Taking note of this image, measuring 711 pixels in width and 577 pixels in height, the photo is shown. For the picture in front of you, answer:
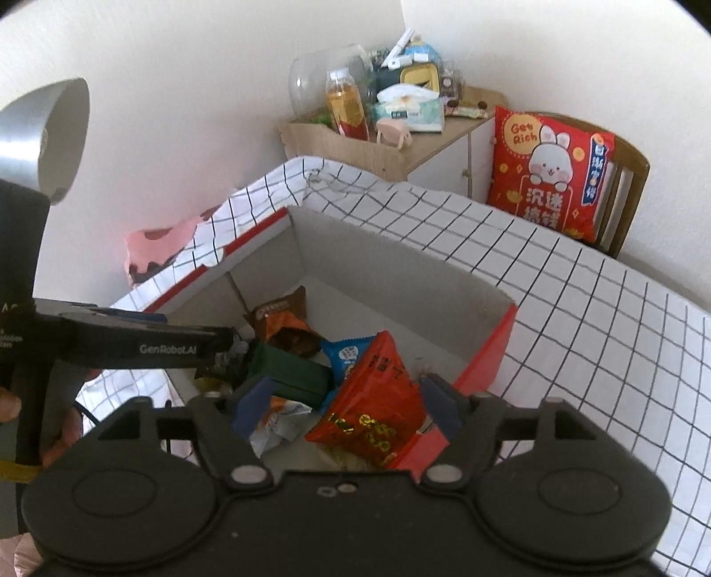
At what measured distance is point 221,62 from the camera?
52.0 cm

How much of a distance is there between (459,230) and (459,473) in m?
0.44

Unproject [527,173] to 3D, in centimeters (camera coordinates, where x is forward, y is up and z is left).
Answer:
(76.5, 35.5, -48.8)

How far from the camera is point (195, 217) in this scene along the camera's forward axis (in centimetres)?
62.5

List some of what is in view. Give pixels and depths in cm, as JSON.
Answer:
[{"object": "red rabbit cushion", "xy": [551, 169], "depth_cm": 71.6}, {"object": "box wall", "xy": [400, 262], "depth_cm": 29.8}, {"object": "wooden cabinet", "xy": [356, 147], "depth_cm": 58.5}, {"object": "white-orange pack", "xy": [278, 422], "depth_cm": 26.6}, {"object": "red pack", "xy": [382, 400], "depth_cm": 22.6}, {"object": "green pack", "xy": [289, 375], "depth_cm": 29.7}]

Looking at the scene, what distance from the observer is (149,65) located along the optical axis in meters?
0.42

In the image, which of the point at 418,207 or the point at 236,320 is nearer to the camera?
the point at 236,320

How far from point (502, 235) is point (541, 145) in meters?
0.52

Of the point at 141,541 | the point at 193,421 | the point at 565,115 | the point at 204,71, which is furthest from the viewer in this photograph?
the point at 565,115

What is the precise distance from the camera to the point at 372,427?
0.709 feet

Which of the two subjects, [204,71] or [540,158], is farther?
[540,158]

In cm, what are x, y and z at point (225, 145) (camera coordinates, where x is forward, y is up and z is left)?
(62.5, 34.0, 27.1)

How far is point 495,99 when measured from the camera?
78.8cm

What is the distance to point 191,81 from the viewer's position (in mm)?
500

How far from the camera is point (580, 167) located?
666 mm

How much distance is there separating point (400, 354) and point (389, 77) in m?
0.71

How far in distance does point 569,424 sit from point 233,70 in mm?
777

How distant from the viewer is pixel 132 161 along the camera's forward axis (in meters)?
0.50
